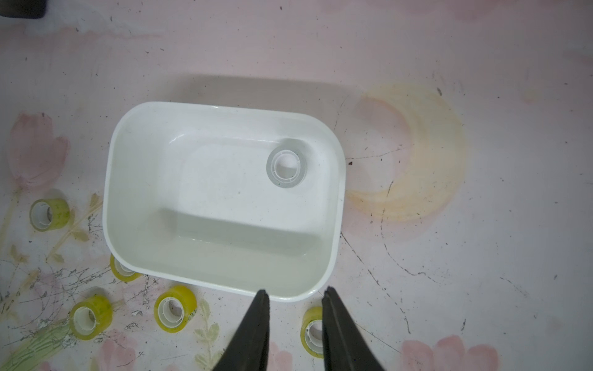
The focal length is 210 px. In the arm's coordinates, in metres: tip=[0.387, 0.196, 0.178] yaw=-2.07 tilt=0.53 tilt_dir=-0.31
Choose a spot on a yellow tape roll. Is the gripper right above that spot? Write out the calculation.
Yellow tape roll: pixel (176, 305)
Going straight down, the gripper lands at: (309, 235)
Offset right in the picture ≈ -0.180 m
Offset up in the picture ≈ -0.095 m
Picture right, in the arm's axes = (cos(yaw), sin(yaw)) = (cos(-2.07), sin(-2.07)) = (-0.479, -0.878)
Picture up, in the arm's axes = (-sin(yaw), cos(yaw)) = (0.878, -0.479)
Move = offset right * picture right + offset up * picture up = -0.180 * (-0.479, -0.878) + (-0.095) * (0.878, -0.479) = (0.003, 0.204) m
New position = tip + move = (0.387, 0.196) + (0.003, 0.204) = (0.390, 0.400) m
Length of the move = sqrt(0.003^2 + 0.204^2) = 0.204 m
Lined up (within 0.02 m)? 0.204 >= 0.02, so no
